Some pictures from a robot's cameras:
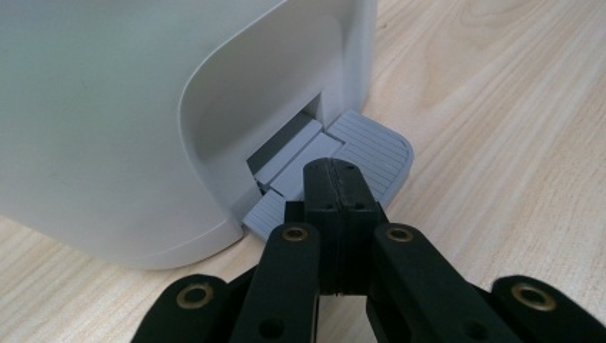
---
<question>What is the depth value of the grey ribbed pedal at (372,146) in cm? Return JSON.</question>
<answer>{"estimate_cm": 12.7}</answer>
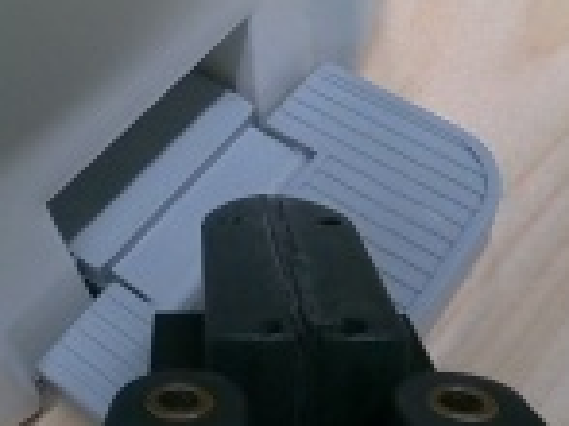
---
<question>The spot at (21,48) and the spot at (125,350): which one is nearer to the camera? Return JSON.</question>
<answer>{"estimate": "spot at (21,48)"}</answer>
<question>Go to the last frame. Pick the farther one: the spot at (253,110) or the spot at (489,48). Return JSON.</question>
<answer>{"estimate": "spot at (489,48)"}</answer>
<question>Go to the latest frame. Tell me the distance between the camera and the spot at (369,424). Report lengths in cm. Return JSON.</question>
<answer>{"estimate_cm": 7.7}</answer>
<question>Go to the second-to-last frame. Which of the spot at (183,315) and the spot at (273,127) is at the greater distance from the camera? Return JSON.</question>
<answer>{"estimate": "spot at (273,127)"}</answer>
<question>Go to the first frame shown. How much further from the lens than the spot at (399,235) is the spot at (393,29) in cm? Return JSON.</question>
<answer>{"estimate_cm": 12.3}</answer>
